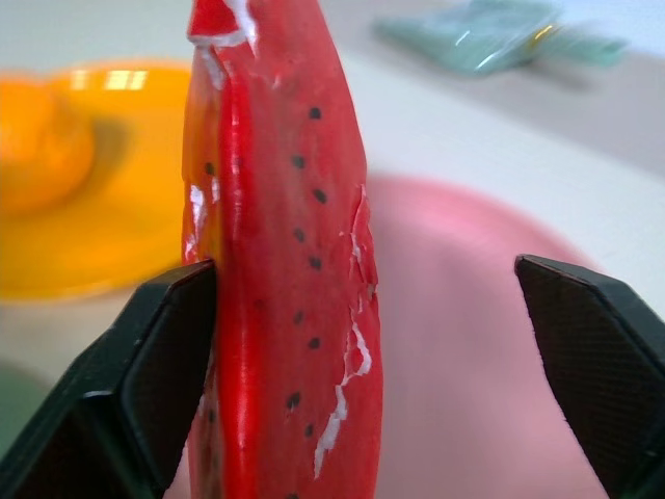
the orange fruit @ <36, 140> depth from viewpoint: 20 centimeters
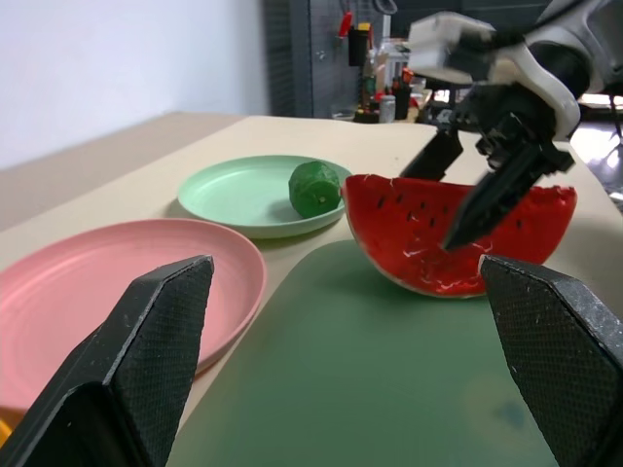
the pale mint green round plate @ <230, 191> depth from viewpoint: 45 centimeters
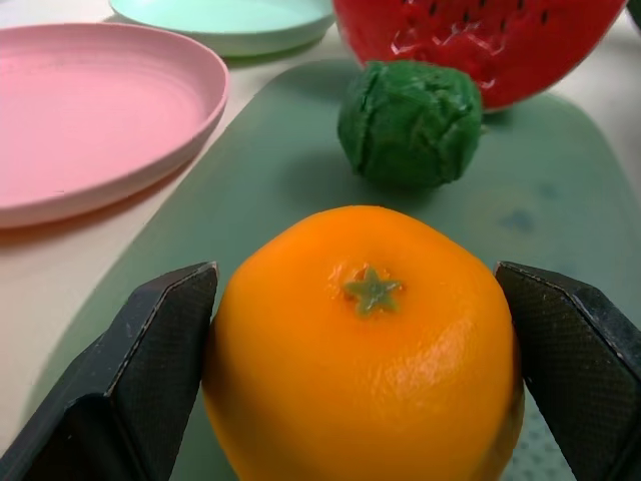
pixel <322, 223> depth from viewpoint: 9 centimeters
